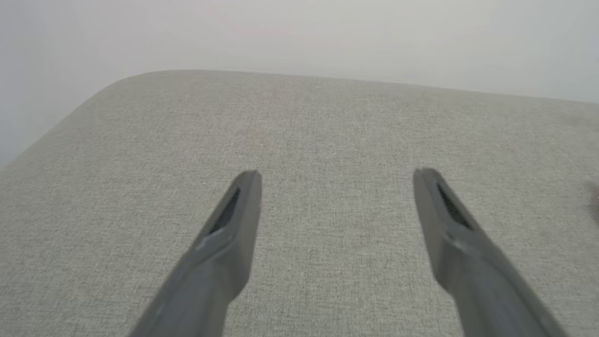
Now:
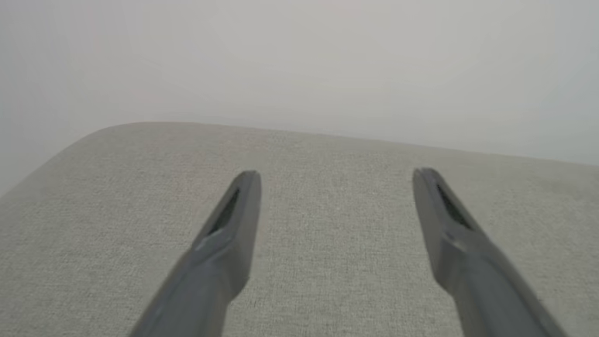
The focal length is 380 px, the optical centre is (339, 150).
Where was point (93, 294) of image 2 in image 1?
[140, 213]
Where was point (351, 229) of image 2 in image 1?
[377, 157]
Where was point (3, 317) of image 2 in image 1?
[58, 234]
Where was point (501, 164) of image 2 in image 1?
[521, 102]
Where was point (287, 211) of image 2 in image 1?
[315, 142]
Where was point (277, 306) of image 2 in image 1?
[313, 220]
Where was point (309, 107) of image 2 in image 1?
[325, 54]
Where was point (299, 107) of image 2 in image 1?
[315, 55]
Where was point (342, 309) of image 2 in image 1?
[374, 223]
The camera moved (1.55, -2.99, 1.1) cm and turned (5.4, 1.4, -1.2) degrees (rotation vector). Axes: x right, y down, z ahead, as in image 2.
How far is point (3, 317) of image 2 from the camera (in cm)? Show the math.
Same point in image 1: (58, 234)
Lens distortion: too large to triangulate
Estimated depth ≈ 23.1 cm
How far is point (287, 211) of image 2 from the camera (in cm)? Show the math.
Same point in image 1: (315, 142)
Lens distortion: small
Without the rotation = (315, 142) rotated by (-5.4, -1.4, 1.2) degrees = (305, 177)
Disparity in y = 177 − 211 = -34 px
Pixels from centre = 177 − 150 = 27 px
Depth = (focal length × move down − pixels from centre × move ahead) / disparity = (380 × (-2.99) − 27 × 1.1) / (-34) = (-1136.2 − 29.7) / (-34) = -1165.9 / (-34) = 34.3 cm
